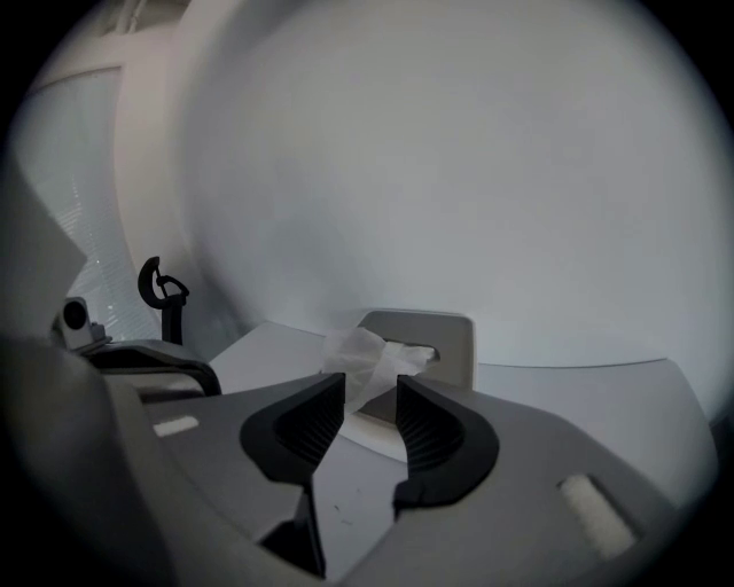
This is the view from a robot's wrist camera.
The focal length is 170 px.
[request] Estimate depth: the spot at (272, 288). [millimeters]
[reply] 343 millimeters from the camera.
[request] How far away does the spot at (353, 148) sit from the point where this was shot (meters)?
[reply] Maybe 0.153 meters.
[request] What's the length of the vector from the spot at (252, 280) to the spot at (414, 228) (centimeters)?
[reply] Estimated: 38.8 centimeters.
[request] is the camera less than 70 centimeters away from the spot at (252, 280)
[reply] Yes
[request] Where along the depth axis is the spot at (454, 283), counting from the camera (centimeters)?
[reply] I'd say 17.4 centimeters.
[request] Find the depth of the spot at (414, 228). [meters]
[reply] 0.170 meters, roughly.
